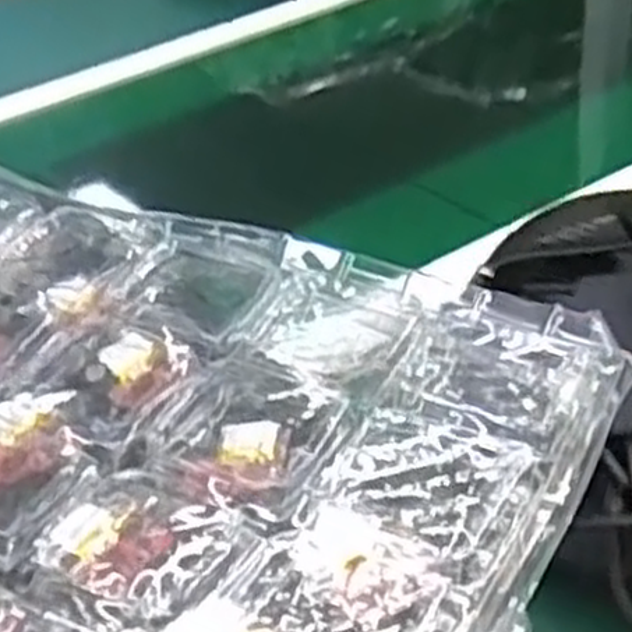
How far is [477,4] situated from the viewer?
124.1 cm

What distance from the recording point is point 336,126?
1.422 metres

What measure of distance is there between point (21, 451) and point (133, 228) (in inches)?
3.71

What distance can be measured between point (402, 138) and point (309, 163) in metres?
0.131

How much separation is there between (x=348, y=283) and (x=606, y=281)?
0.505ft

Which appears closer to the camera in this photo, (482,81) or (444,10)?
(444,10)

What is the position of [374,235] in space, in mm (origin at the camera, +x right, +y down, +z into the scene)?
(36, -50, 689)

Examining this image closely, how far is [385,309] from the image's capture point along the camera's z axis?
0.367 meters

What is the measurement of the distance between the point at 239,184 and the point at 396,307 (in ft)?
3.465

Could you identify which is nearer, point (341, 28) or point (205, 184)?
point (341, 28)

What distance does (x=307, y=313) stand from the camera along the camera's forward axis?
35.9 cm

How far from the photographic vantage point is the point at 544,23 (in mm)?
1299

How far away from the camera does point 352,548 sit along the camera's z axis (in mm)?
310

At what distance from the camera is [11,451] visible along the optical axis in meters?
0.345

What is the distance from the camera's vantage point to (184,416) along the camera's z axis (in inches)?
12.78

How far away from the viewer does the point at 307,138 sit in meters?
1.415

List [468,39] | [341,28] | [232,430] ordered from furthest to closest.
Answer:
[468,39] → [341,28] → [232,430]

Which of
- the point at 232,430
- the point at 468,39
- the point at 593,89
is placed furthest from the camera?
the point at 593,89

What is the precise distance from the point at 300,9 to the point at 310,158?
38.6cm

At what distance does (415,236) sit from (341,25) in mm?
491

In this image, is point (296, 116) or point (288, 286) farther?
point (296, 116)

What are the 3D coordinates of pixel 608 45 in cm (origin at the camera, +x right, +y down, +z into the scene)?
(36.2, -33.5, 138.3)

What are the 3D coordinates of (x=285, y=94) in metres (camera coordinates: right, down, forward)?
(-0.032, -0.230, 1.148)
